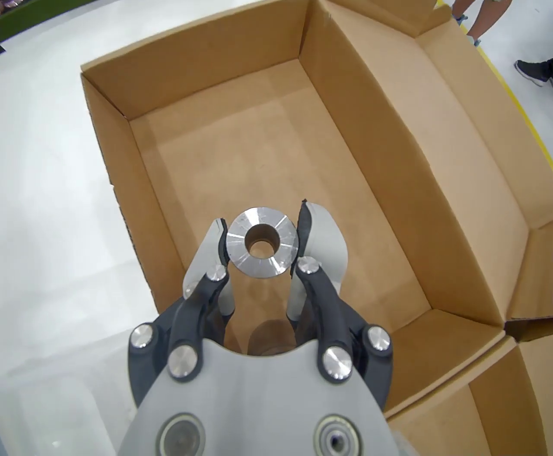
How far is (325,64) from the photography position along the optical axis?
19.6 centimetres

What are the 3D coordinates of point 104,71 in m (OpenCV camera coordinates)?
(-0.134, -0.119, 0.156)

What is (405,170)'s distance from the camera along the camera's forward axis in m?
0.164

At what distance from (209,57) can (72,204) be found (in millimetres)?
199

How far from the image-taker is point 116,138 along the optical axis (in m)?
0.167

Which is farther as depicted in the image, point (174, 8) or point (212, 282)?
point (174, 8)

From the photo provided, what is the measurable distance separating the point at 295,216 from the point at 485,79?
31.9 centimetres

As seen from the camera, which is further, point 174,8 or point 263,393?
point 174,8

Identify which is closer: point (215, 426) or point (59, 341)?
point (215, 426)

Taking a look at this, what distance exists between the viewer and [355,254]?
0.198 m

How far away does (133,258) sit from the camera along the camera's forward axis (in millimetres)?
193

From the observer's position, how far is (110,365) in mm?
177

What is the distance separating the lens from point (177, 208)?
0.198m

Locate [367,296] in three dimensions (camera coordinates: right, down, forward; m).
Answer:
(0.091, 0.073, 0.192)

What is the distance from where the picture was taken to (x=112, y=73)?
0.524 ft

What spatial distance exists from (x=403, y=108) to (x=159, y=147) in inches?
8.82

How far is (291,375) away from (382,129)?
186 millimetres
